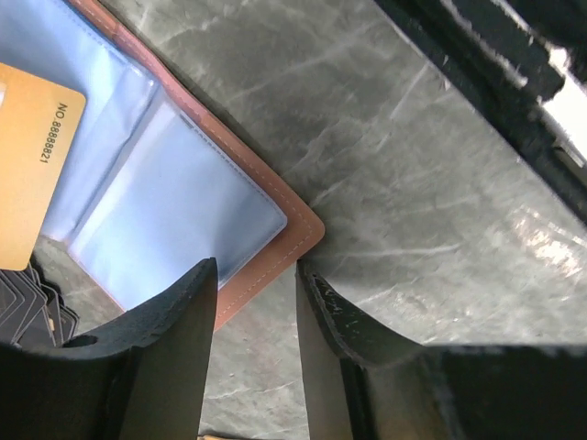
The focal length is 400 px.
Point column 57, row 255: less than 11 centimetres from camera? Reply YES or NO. NO.
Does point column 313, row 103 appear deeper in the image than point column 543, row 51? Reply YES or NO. YES.
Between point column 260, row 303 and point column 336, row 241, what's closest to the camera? point column 336, row 241
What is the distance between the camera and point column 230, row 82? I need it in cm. 13.2
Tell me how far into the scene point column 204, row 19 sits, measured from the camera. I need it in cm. 12.7
